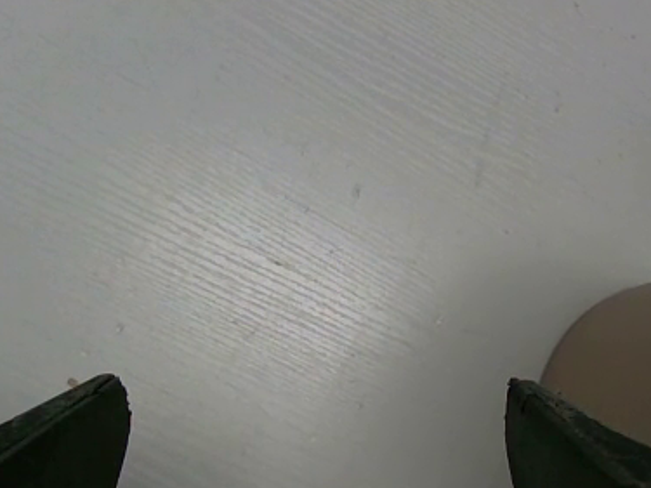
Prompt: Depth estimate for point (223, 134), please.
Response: 0.317 m

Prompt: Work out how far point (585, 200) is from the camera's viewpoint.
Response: 0.356 m

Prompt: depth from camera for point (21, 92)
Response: 0.300 m

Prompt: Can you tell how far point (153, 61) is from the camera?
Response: 0.316 m

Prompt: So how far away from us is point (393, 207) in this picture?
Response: 0.330 m

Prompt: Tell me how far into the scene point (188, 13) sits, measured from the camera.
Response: 0.325 m

